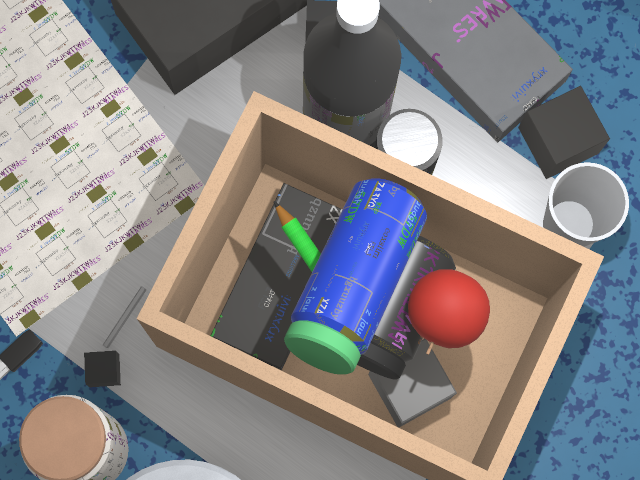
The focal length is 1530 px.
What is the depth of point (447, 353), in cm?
132.7
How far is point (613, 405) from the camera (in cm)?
132.4
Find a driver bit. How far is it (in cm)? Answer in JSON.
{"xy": [124, 317], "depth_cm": 132.7}
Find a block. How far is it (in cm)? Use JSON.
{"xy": [102, 368], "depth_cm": 129.6}
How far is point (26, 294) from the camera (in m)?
1.334
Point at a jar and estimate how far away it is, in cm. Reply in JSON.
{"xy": [72, 441], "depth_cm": 116.0}
